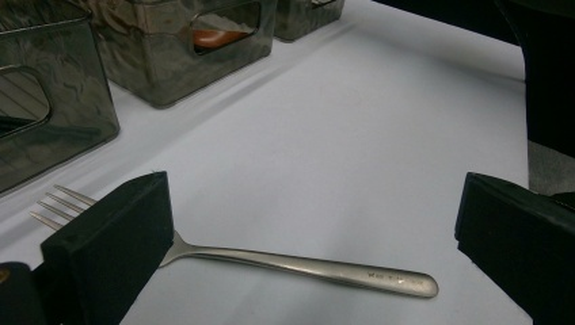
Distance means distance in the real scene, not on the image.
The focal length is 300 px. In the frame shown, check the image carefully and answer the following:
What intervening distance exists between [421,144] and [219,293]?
0.644 ft

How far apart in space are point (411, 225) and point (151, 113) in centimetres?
19.9

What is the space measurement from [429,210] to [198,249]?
147 mm

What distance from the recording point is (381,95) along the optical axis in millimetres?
293

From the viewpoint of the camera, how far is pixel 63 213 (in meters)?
0.153

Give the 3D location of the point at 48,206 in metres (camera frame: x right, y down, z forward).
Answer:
(-0.126, 0.023, 0.154)

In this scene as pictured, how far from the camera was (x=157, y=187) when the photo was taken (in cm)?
7.8

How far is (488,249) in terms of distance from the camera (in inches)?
2.91

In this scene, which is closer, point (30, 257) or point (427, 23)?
point (30, 257)

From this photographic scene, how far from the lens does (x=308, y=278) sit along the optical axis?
149 millimetres

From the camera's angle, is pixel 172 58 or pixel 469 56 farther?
pixel 469 56

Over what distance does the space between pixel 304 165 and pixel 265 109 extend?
0.069 m

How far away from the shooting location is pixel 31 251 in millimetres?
137

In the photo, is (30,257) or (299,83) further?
(299,83)

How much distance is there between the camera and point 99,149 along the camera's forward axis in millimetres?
187

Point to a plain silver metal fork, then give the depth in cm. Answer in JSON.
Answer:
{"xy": [299, 266], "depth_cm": 15.0}

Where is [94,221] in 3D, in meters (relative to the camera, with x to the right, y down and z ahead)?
(-0.041, 0.012, 0.061)

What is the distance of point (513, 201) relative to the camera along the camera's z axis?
0.068 metres
